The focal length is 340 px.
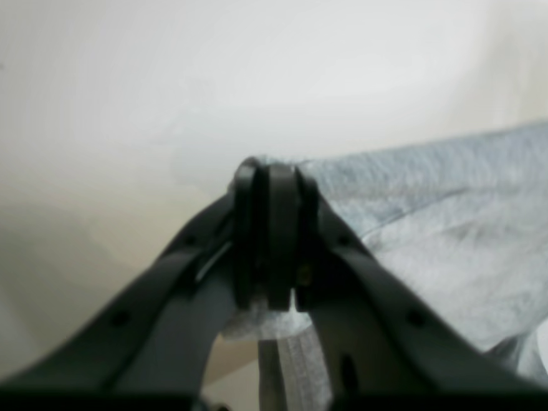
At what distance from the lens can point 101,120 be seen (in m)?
0.429

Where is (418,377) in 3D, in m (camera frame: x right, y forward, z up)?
(0.022, 0.052, -0.026)

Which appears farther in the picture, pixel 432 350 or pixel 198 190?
pixel 198 190

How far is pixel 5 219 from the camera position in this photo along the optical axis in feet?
1.465

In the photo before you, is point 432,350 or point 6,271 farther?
point 6,271

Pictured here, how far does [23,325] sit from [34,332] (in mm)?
22

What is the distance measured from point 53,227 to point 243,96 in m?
0.323

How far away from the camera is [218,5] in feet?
1.359

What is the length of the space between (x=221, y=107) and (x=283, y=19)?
0.139 m

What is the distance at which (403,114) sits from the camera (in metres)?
0.561

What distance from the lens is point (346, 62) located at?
0.492m

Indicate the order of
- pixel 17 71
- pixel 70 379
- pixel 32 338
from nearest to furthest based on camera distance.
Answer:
pixel 70 379 → pixel 17 71 → pixel 32 338

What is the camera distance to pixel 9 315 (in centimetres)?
51.7

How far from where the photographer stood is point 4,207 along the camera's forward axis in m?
0.439

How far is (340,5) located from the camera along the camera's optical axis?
1.492 ft

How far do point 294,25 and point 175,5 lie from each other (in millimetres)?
152

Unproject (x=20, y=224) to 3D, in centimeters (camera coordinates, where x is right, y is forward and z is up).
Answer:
(-34.5, 45.5, -2.6)

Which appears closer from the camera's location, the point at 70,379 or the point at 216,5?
the point at 70,379

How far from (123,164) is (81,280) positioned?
20.7cm

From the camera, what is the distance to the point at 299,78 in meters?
0.483

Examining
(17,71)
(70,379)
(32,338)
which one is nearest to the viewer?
(70,379)

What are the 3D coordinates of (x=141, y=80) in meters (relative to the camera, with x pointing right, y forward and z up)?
(-0.166, 0.423, 0.157)

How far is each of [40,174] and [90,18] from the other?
0.667ft
